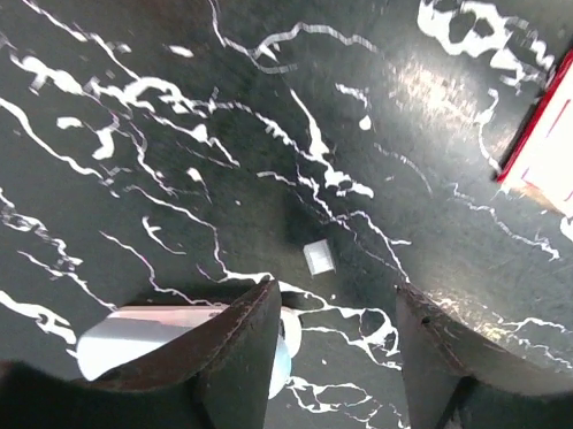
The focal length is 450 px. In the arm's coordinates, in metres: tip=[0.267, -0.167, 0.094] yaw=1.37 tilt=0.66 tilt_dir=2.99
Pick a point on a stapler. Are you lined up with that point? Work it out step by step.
Stapler: at (146, 339)
Going straight down, the gripper lands at: (344, 236)
Gap right in the image ≈ -0.091 m
Gap up in the image ≈ -0.043 m
Image right, in the arm's axes = (cos(yaw), sin(yaw)) = (cos(1.37), sin(1.37)) = (0.199, 0.980)
Image up, in the arm's axes = (-sin(yaw), cos(yaw)) = (-0.980, 0.199)
Move = gap right × image right + gap up × image up = -0.091 × (0.199, 0.980) + (-0.043) × (-0.980, 0.199) = (0.024, -0.098) m
Target = tip + move = (0.267, -0.167) + (0.024, -0.098) = (0.291, -0.265) m
Length of the move = √(0.024² + (-0.098)²) = 0.101 m
Lined up (within 0.02 m)? 0.101 ≥ 0.02, so no
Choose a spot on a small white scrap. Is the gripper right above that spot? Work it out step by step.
Small white scrap: at (319, 255)
Going straight down, the gripper lands at: (344, 236)
Gap right in the image ≈ -0.013 m
Gap up in the image ≈ -0.011 m
Image right, in the arm's axes = (cos(yaw), sin(yaw)) = (cos(1.37), sin(1.37)) = (0.199, 0.980)
Image up, in the arm's axes = (-sin(yaw), cos(yaw)) = (-0.980, 0.199)
Move = gap right × image right + gap up × image up = -0.013 × (0.199, 0.980) + (-0.011) × (-0.980, 0.199) = (0.008, -0.015) m
Target = tip + move = (0.267, -0.167) + (0.008, -0.015) = (0.275, -0.182) m
Length of the move = √(0.008² + (-0.015)²) = 0.017 m
Lined up (within 0.02 m)? 0.017 < 0.02, so yes
